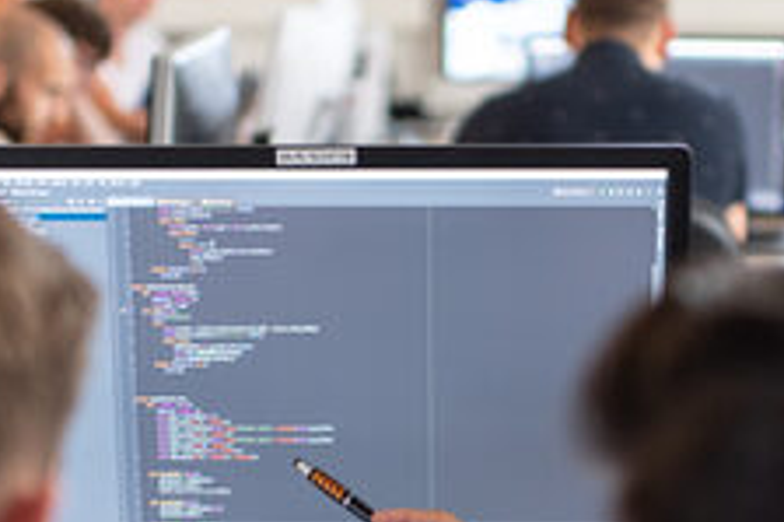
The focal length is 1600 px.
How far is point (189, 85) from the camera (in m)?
2.516
